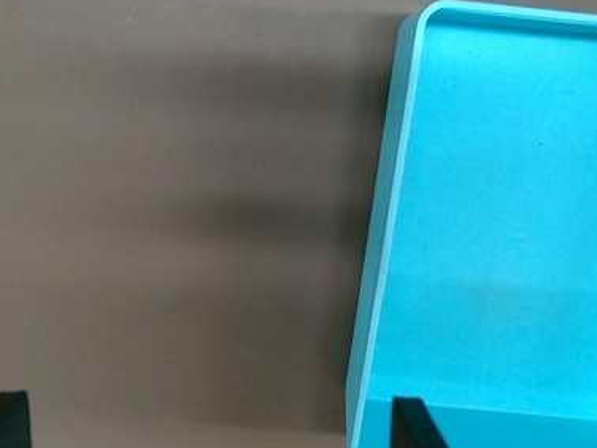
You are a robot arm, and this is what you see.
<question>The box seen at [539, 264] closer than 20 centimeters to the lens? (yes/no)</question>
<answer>no</answer>
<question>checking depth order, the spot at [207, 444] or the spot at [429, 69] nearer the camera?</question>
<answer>the spot at [429, 69]</answer>
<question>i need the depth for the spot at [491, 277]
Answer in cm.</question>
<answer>about 47.4 centimeters</answer>
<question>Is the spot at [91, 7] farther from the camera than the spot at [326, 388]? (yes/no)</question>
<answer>no</answer>
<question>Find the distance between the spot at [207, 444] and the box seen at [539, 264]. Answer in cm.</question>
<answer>about 30.2 centimeters</answer>
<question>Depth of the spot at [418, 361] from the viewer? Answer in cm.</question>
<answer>about 49.8 centimeters</answer>
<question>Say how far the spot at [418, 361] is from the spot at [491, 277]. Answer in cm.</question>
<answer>about 8.8 centimeters</answer>
